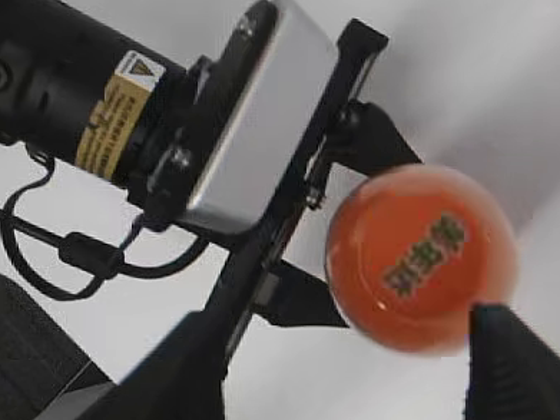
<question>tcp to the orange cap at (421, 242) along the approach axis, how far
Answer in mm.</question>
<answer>43</answer>
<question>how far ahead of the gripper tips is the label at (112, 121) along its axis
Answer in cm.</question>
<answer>15.6</answer>
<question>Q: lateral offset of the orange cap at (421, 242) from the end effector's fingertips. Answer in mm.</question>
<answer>right by 18</answer>
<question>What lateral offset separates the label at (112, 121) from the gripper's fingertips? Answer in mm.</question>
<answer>left by 84</answer>
